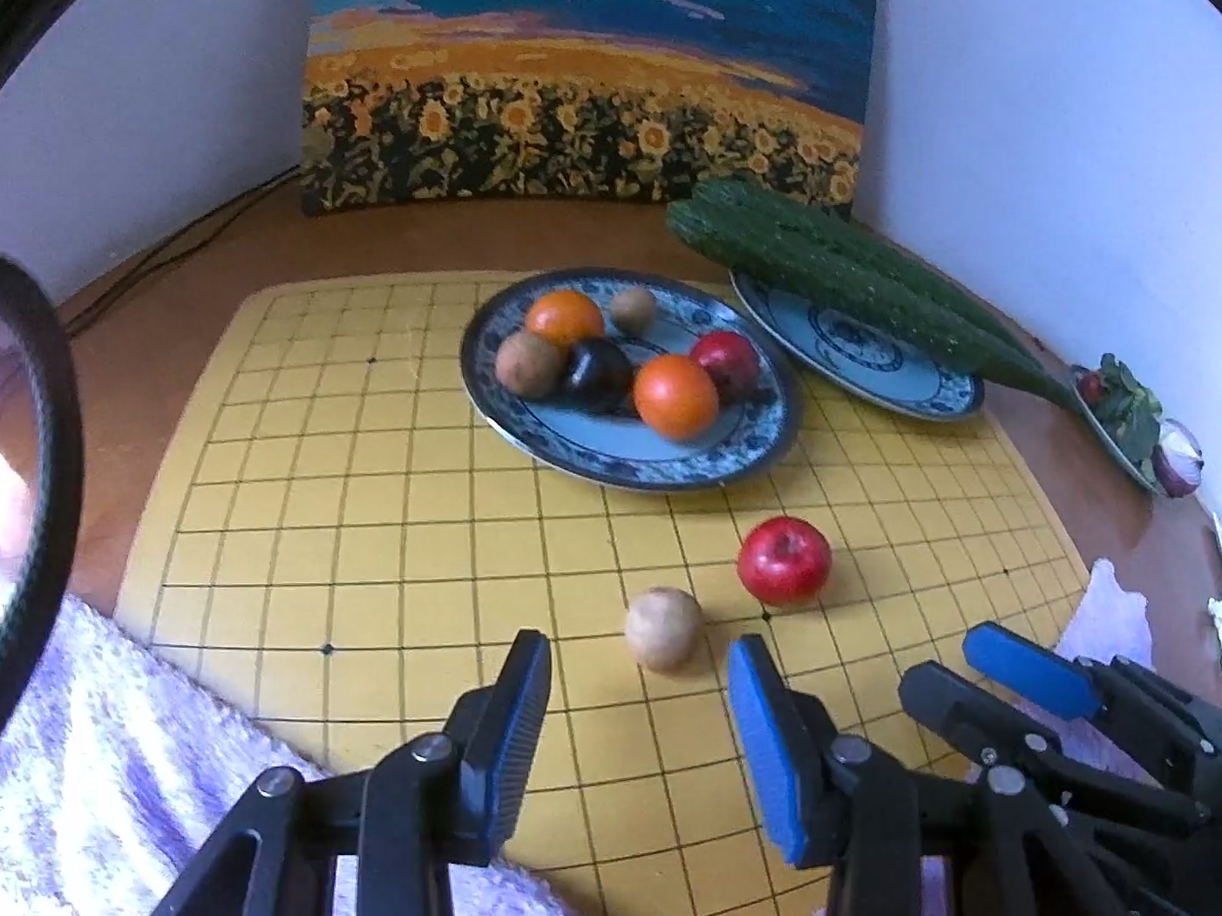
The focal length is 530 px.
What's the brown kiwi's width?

around 0.023 m

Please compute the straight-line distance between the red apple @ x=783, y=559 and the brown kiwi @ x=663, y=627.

around 0.044 m

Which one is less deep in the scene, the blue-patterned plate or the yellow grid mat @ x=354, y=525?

the yellow grid mat

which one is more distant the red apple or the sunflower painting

the sunflower painting

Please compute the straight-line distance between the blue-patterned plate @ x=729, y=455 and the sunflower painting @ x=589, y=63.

around 0.338 m

